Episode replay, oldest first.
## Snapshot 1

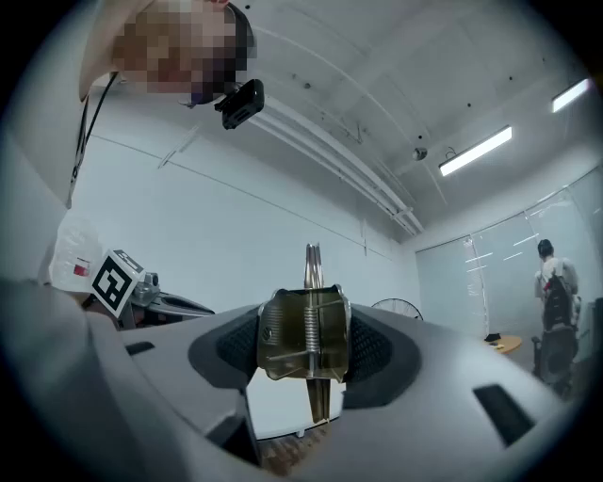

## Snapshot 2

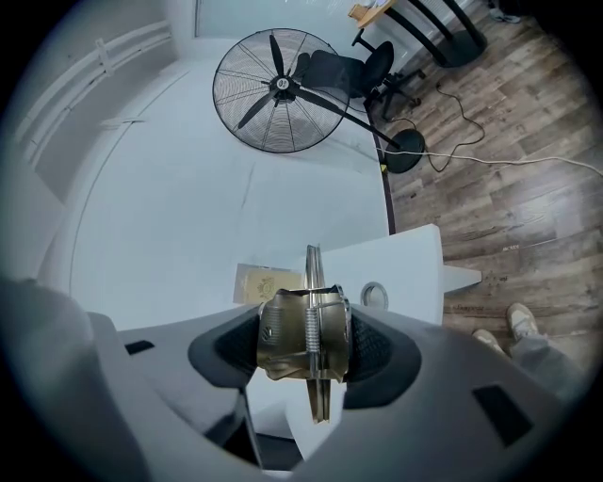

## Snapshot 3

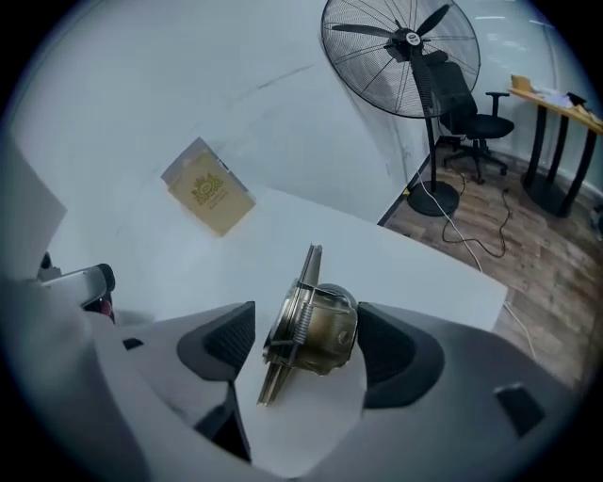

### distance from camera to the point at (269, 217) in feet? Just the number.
1.1

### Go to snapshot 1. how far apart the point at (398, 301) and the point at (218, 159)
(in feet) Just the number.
8.3

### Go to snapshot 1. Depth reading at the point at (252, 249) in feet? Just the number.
3.7

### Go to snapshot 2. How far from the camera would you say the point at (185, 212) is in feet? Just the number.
1.9

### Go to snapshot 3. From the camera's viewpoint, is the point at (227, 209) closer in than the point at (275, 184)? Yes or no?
yes

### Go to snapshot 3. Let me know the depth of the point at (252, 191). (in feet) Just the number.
1.6

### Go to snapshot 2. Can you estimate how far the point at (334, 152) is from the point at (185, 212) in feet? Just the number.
3.4

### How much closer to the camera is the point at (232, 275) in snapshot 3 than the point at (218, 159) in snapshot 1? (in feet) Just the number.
3.0

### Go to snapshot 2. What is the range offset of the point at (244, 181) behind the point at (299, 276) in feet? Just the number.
0.3

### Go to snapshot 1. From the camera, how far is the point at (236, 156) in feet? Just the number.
4.4

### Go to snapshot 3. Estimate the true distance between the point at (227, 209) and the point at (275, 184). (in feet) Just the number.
0.7

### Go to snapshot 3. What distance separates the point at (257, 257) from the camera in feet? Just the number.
0.9

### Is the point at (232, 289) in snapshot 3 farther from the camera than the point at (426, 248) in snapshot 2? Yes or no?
yes

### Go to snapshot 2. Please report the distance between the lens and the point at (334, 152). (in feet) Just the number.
3.2

